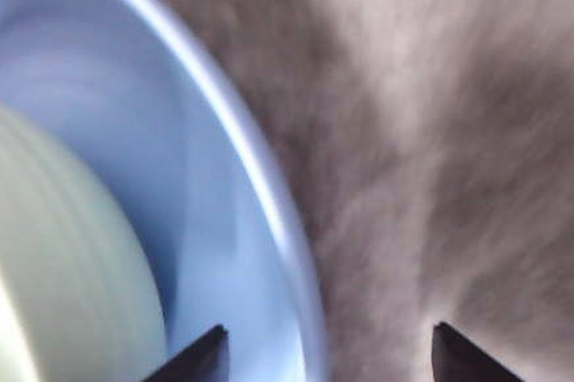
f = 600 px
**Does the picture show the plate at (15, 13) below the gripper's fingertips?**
no

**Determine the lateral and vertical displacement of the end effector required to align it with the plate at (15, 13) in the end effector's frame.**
left: 8.6 cm / up: 6.0 cm

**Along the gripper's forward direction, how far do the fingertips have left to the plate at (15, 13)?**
6.8 cm

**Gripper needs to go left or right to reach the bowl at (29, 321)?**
left

